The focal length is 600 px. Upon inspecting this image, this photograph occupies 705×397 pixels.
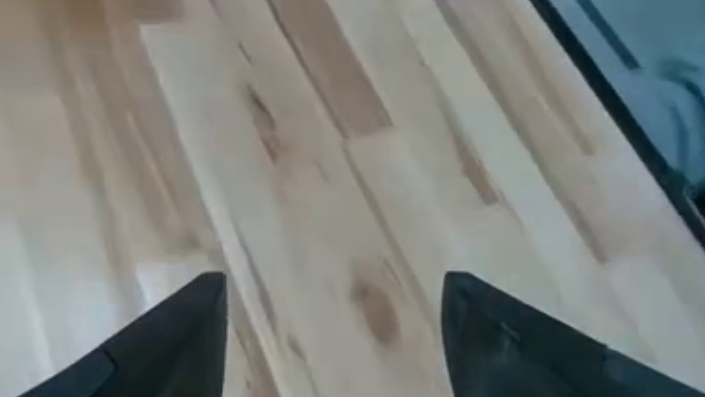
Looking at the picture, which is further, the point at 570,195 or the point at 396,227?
the point at 570,195

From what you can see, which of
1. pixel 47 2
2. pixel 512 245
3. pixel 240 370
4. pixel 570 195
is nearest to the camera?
pixel 240 370

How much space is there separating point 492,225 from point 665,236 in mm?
135

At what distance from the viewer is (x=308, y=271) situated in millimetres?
304

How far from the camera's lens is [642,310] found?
1.246ft

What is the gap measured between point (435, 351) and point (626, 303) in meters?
0.139

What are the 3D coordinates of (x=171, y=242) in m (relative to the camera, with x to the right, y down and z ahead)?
(-0.087, 0.021, 0.281)

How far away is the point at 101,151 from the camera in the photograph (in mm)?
288

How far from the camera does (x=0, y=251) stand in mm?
247

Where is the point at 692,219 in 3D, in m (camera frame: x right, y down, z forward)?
(0.226, 0.014, 0.427)

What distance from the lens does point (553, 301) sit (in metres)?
0.356

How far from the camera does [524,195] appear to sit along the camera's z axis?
0.388 m

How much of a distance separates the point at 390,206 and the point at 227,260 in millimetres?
102

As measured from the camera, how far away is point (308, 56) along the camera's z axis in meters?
0.374

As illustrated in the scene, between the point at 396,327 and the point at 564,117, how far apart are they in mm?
219

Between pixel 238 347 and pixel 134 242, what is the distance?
6.9cm

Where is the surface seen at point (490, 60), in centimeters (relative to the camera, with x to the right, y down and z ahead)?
(9.7, -9.8, 44.1)

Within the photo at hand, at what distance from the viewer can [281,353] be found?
277mm

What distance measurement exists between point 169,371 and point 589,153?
0.411 m

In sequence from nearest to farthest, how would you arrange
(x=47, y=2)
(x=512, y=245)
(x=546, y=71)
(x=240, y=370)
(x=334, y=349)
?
(x=240, y=370), (x=334, y=349), (x=47, y=2), (x=512, y=245), (x=546, y=71)

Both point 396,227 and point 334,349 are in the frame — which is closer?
point 334,349

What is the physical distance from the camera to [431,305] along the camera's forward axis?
1.059 ft

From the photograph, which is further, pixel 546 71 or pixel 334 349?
pixel 546 71
